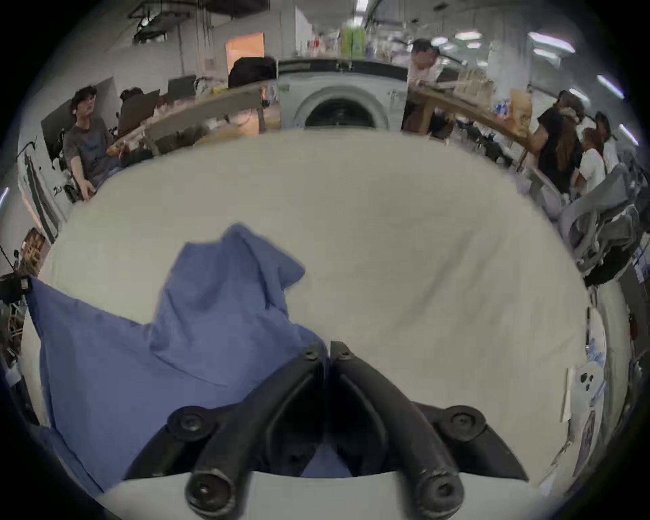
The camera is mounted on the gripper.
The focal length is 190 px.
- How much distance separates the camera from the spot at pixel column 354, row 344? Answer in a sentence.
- The range from the camera to the spot at pixel column 354, row 344 is 5.7 in.
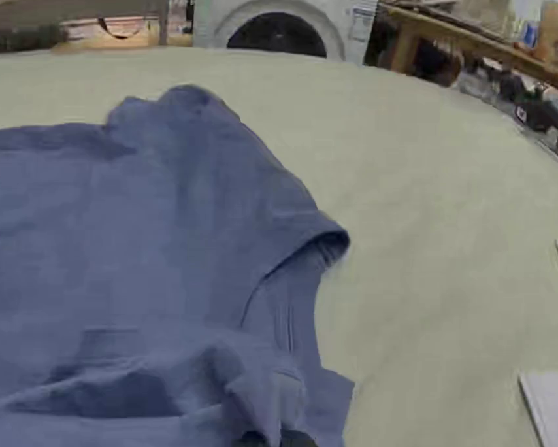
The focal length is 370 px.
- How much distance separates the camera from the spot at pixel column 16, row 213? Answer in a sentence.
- The range from the camera to the spot at pixel column 16, row 213 is 9.9 in.
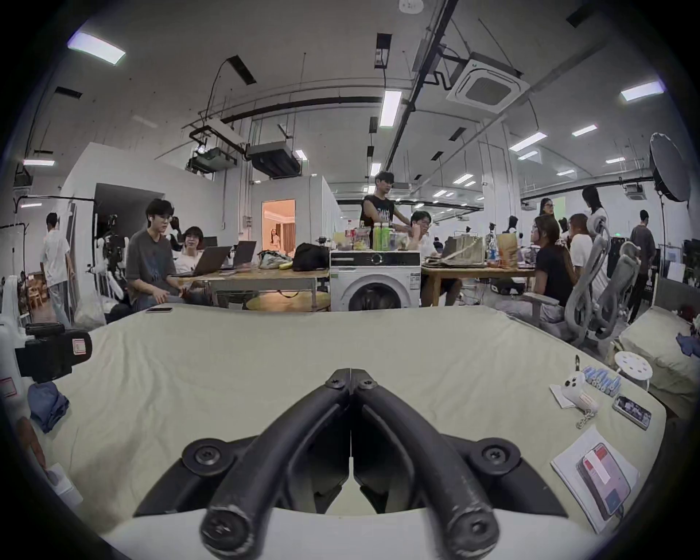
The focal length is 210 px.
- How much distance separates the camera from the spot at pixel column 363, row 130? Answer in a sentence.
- The range from the camera to the spot at pixel column 363, row 130 is 239.5 in.
